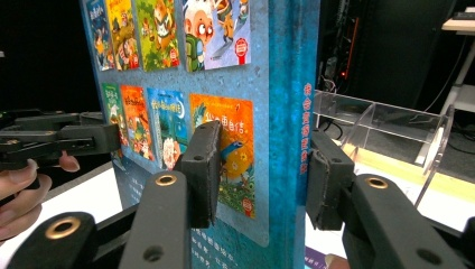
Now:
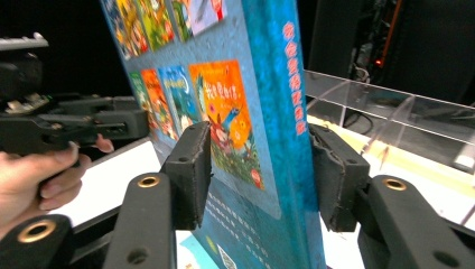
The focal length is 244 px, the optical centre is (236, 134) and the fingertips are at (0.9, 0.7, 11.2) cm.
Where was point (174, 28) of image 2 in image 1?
[181, 57]
